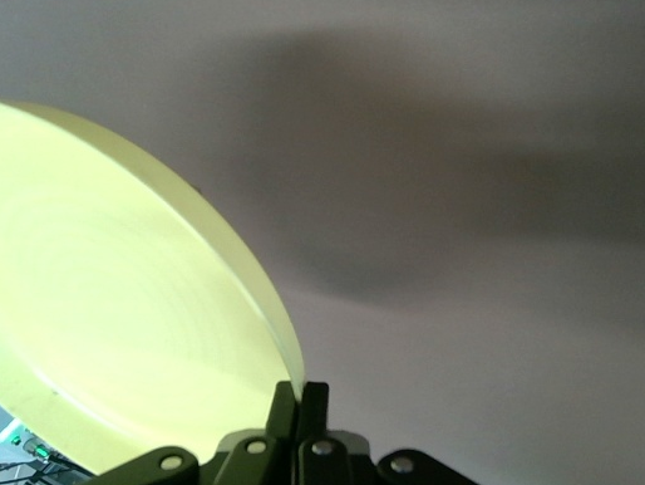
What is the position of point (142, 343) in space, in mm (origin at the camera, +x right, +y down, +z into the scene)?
(-69, 39, 190)

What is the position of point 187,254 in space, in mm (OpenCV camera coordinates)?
(-42, 4, 152)

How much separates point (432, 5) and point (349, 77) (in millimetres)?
60

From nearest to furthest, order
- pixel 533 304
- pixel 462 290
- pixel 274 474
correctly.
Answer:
1. pixel 274 474
2. pixel 533 304
3. pixel 462 290

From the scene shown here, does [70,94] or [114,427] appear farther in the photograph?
[70,94]

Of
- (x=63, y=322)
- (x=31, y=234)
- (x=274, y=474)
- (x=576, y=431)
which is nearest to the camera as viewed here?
(x=274, y=474)

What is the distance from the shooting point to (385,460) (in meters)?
0.11

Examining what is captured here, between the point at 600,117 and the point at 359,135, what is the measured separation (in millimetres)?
127

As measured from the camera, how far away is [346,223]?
13.09 inches

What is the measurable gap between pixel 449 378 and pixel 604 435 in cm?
10.9

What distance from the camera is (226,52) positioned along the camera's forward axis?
0.30m

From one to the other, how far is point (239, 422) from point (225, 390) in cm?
1.7

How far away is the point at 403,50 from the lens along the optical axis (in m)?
0.25

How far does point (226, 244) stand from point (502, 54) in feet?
0.56

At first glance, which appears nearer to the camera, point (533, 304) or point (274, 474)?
point (274, 474)

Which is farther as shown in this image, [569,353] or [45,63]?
[45,63]

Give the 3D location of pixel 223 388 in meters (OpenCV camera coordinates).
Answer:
(-0.037, 0.055, 0.184)

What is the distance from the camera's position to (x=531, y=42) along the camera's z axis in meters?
0.22

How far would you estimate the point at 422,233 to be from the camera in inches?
12.07

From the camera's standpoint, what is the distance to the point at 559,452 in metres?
0.36

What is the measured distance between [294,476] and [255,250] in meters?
0.28

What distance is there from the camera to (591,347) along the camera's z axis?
29.3 cm

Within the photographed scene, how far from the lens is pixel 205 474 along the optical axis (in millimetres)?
116
